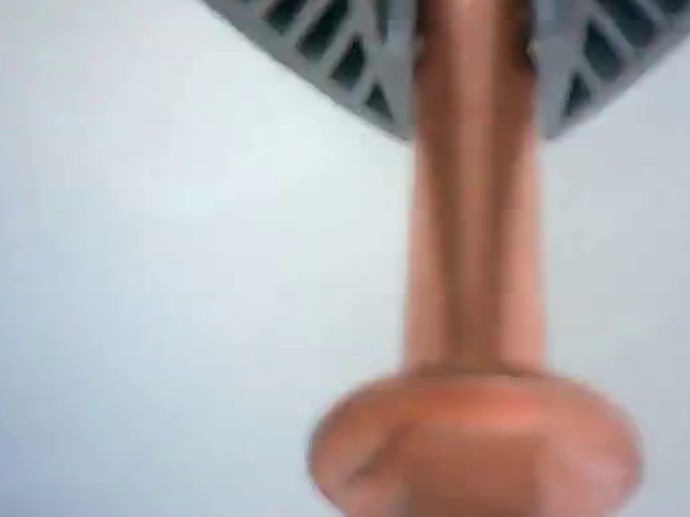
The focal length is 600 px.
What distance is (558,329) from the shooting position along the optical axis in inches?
6.78

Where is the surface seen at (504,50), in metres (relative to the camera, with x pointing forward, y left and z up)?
(0.079, -0.021, 0.027)

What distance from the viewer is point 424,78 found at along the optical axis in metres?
0.081

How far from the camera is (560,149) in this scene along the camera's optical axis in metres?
0.145

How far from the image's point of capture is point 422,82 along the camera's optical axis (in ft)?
0.267

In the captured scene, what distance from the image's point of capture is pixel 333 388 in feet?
0.561

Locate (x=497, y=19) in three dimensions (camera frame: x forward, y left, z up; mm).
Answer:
(79, -20, 31)

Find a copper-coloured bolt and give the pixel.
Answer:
[476,263]

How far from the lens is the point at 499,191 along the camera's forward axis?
76 mm

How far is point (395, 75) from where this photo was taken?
0.248 feet

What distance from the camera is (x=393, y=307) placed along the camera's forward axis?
16.0 centimetres
